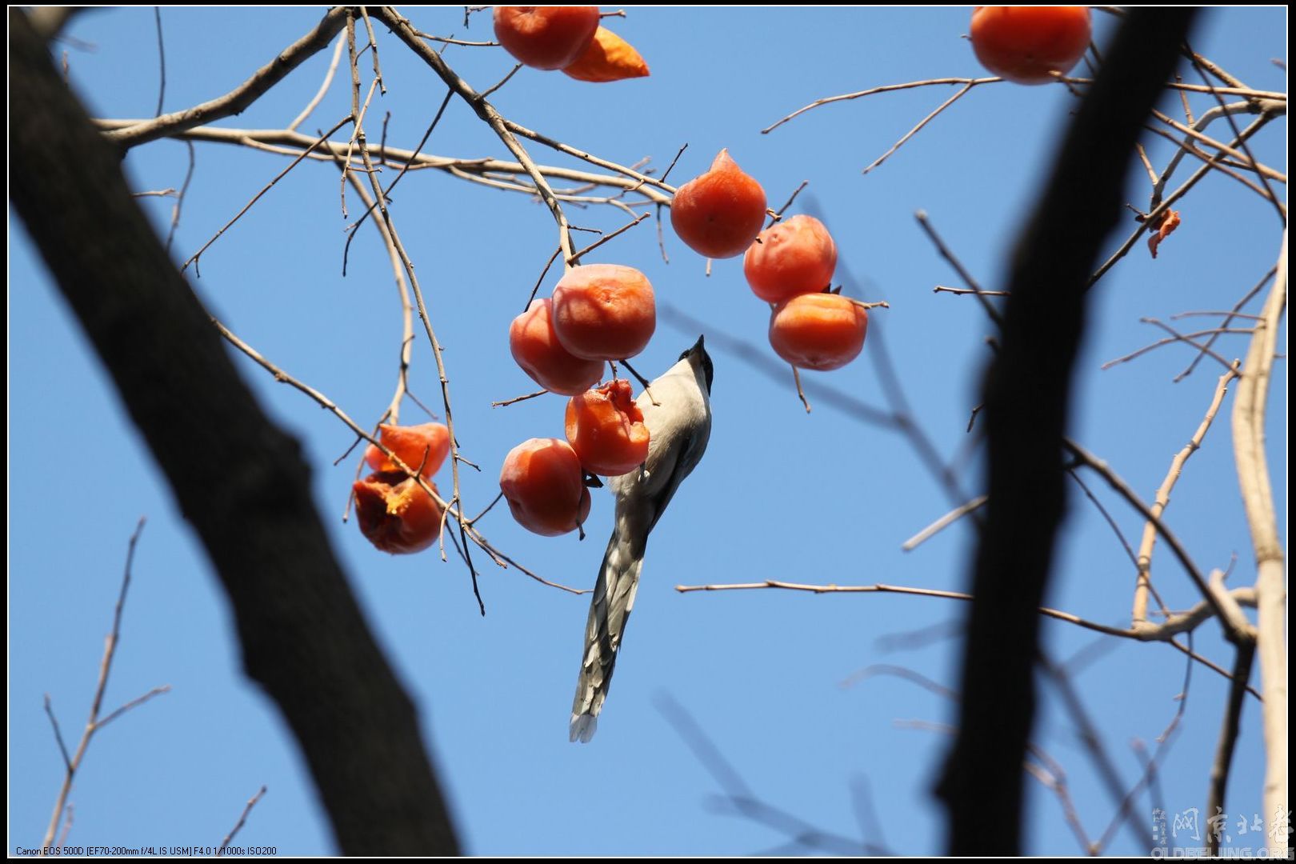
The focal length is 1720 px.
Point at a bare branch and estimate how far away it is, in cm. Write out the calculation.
Position in the image: (238, 92)
Edge pixels: (125, 146), (345, 22)
Size in pixels = sqrt((345 - 125)^2 + (146 - 22)^2) = 253 px
Physical size ≈ 15.9 cm
Depth = focal length * physical size / size in pixels = 1720 * 15.9 / 253 = 108.1 cm
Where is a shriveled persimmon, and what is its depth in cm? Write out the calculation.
Position in the image: (718, 210)
Edge pixels: (696, 251), (742, 169)
Size in pixels = sqrt((742 - 696)^2 + (251 - 169)^2) = 94 px
Physical size ≈ 5.6 cm
Depth = focal length * physical size / size in pixels = 1720 * 5.6 / 94 = 102.5 cm
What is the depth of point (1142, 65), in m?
0.608
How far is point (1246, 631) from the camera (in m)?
0.734
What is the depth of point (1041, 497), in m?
0.598
